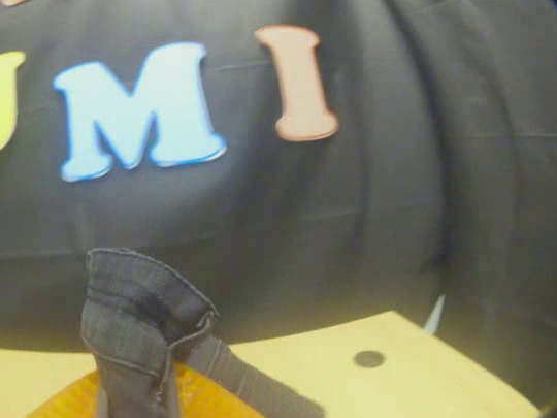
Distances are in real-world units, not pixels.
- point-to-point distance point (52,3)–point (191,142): 64.0 cm
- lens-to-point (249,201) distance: 74.9 cm
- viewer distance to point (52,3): 64.6 cm
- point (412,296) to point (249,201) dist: 53.6 cm
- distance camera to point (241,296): 75.1 cm
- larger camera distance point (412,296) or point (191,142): point (412,296)
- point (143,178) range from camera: 68.5 cm
